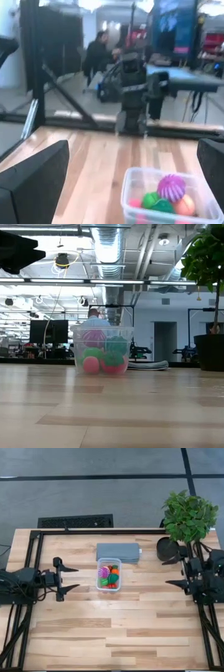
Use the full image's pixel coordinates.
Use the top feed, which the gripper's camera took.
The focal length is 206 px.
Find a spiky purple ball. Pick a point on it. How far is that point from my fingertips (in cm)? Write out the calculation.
Where the fingertips would meet: at (134, 147), depth ≈ 10.9 cm
Spiky purple ball: at (171, 186), depth ≈ 38.7 cm
Forward = object depth - fingertip depth = 38.7 - 10.9 = 27.8 cm
Right of the fingertips ≈ 9.7 cm
Down from the fingertips ≈ 12.2 cm
Straight-line distance = √(forward² + right² + down²) = √(27.8² + 9.7² + 12.2²) = 31.9 cm
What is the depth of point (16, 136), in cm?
78.4
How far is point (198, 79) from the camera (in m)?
1.157
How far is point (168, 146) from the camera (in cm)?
71.7
